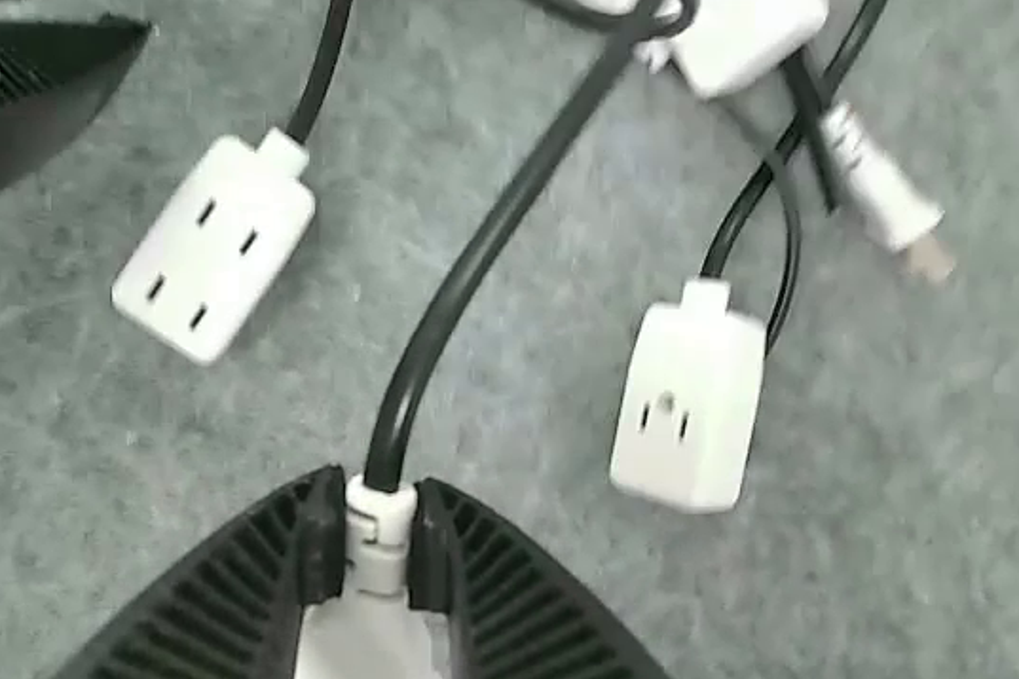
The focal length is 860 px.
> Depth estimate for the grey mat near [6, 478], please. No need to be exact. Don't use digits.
Two hundred thirty millimetres.
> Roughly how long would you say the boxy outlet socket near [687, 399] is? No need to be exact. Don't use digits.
Sixty-one millimetres.
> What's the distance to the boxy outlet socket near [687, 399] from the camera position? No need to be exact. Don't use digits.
Two hundred twenty-two millimetres.
